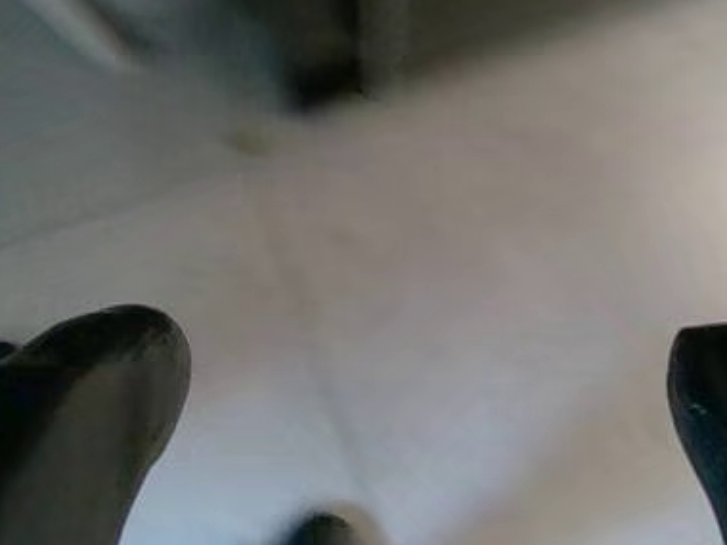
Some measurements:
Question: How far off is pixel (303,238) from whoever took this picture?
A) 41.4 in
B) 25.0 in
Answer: B) 25.0 in

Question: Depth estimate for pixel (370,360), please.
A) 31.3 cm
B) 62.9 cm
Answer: B) 62.9 cm

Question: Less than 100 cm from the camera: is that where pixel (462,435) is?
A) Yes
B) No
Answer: A) Yes

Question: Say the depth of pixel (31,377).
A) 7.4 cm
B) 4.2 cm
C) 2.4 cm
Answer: A) 7.4 cm

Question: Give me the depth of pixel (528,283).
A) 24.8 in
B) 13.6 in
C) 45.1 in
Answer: A) 24.8 in

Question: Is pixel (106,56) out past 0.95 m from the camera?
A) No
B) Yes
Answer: A) No

